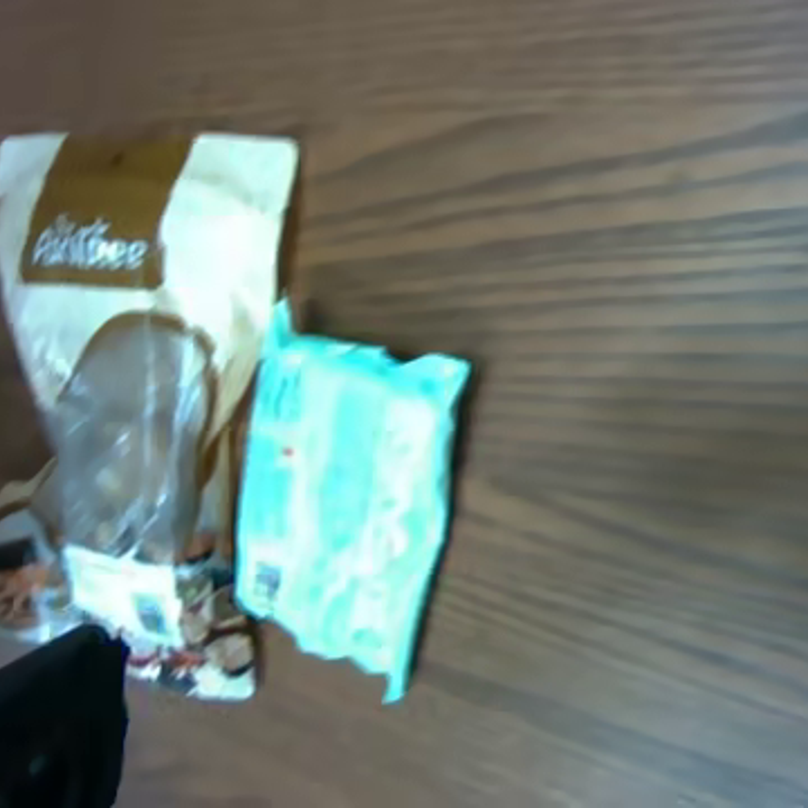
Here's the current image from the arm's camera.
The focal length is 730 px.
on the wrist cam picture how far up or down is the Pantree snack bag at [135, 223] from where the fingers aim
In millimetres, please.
Go 20 mm up.

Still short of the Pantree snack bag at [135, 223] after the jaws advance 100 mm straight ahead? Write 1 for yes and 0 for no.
1

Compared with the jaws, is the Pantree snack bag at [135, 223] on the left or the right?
That's left.

